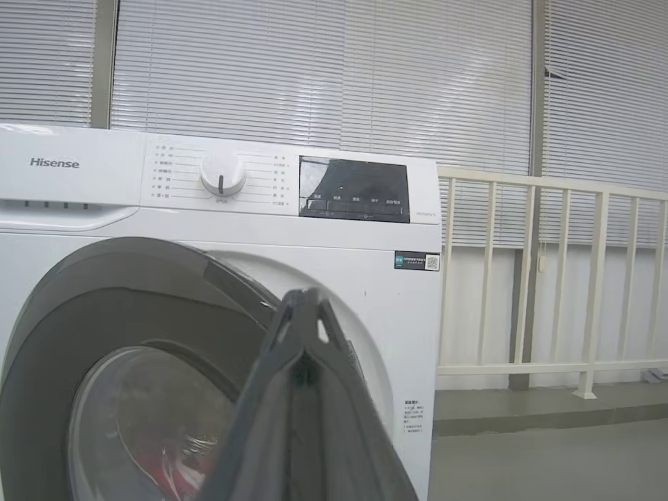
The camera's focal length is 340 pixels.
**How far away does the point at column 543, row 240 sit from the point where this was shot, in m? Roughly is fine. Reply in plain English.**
Close to 1.7 m.

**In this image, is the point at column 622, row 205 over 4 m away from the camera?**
no

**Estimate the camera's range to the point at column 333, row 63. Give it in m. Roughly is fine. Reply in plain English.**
Roughly 1.5 m.

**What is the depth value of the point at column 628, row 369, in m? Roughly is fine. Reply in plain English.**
It's roughly 1.8 m from the lens.

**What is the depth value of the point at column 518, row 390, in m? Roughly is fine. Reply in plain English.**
Approximately 1.8 m.

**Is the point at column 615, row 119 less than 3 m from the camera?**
yes

